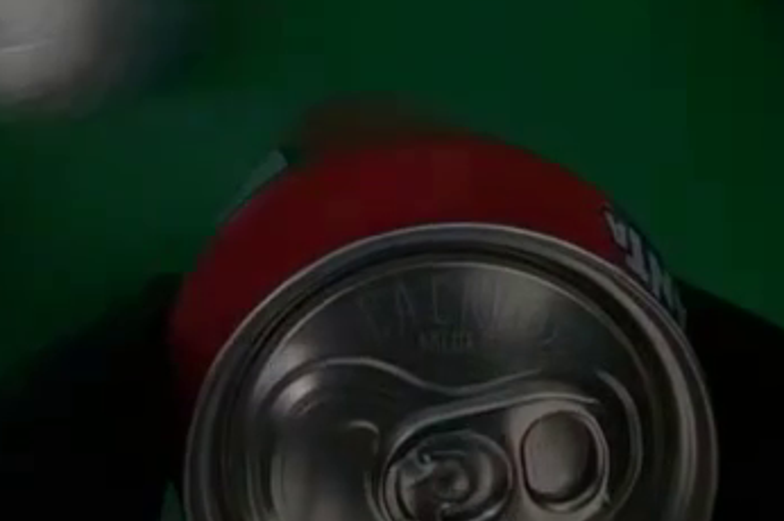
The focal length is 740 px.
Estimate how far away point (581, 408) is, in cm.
7.4
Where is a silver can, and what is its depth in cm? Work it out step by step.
Position in the image: (452, 431)
Opposite edges: (198, 402), (708, 402)
Size in the image = 708 − 198 = 510 px
True size ≈ 5.4 cm
Depth = focal length × true size ÷ size in the image = 740 × 5.4 ÷ 510 = 7.8 cm
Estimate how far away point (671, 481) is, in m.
0.08
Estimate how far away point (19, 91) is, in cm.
23.2
